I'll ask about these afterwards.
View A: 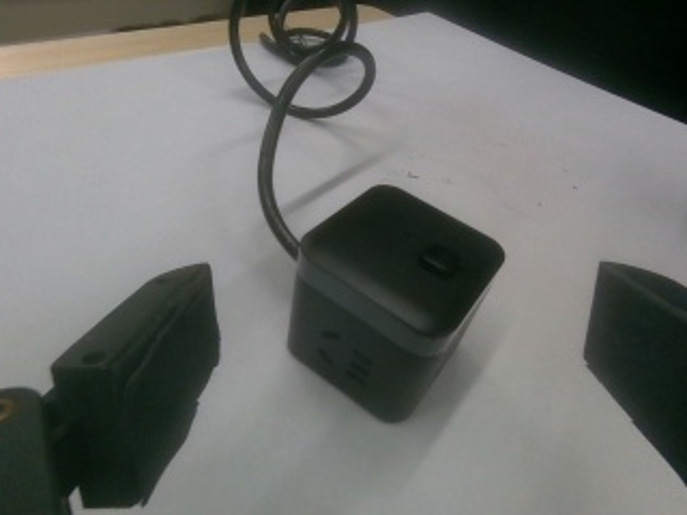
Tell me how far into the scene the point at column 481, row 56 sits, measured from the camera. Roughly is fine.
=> 20 inches
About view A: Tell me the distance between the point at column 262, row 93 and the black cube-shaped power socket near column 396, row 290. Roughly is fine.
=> 9 inches
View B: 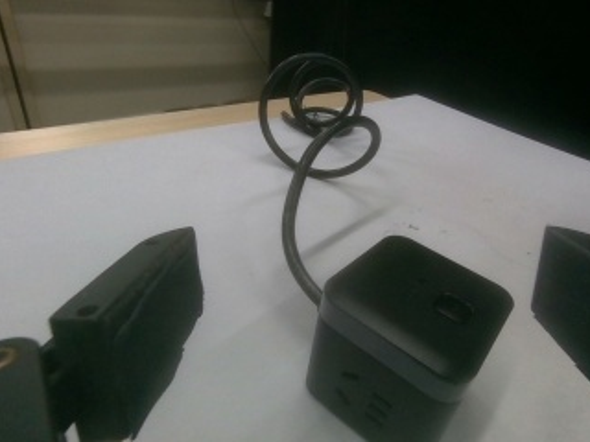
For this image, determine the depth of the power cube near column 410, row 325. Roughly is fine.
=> 5 inches
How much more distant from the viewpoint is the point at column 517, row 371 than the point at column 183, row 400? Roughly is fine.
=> 1 inch
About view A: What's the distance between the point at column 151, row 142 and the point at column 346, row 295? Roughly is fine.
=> 8 inches
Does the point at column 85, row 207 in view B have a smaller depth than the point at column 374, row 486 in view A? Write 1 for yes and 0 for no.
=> 0
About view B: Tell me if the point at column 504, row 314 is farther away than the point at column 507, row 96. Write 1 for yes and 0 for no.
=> 0
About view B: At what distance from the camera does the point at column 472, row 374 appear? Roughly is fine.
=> 5 inches
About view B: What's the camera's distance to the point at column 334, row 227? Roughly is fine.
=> 11 inches
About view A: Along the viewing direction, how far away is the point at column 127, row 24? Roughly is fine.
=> 56 inches
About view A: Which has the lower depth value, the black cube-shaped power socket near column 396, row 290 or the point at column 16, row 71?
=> the black cube-shaped power socket near column 396, row 290
